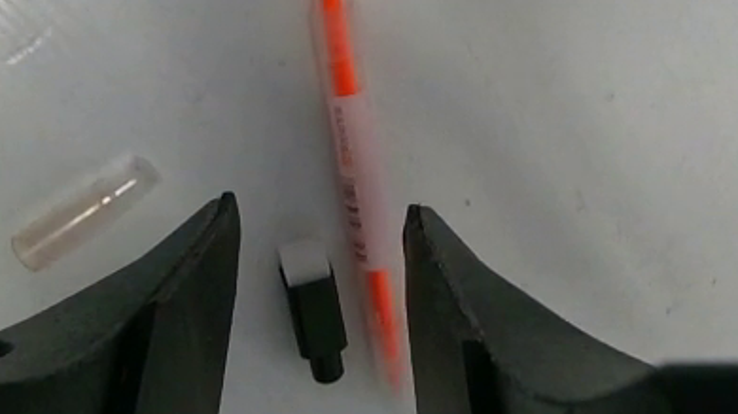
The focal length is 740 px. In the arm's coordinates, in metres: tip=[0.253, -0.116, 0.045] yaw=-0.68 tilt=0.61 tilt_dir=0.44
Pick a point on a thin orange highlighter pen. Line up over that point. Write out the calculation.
Thin orange highlighter pen: at (356, 148)
Where the gripper would land: (283, 151)
Gap right in the image: about 0.018 m
Gap up in the image: about -0.001 m
Image right, in the arm's axes = (cos(yaw), sin(yaw)) = (cos(-0.68), sin(-0.68)) = (0.778, -0.629)
Image up, in the arm's axes = (-sin(yaw), cos(yaw)) = (0.629, 0.778)
Move = gap right * image right + gap up * image up = 0.018 * (0.778, -0.629) + (-0.001) * (0.629, 0.778) = (0.013, -0.012) m
Goal = tip + move = (0.253, -0.116) + (0.013, -0.012) = (0.266, -0.128) m
Distance to move = sqrt(0.013^2 + (-0.012)^2) = 0.018 m
Lined up already (within 0.02 m)? 0.018 < 0.02, so yes
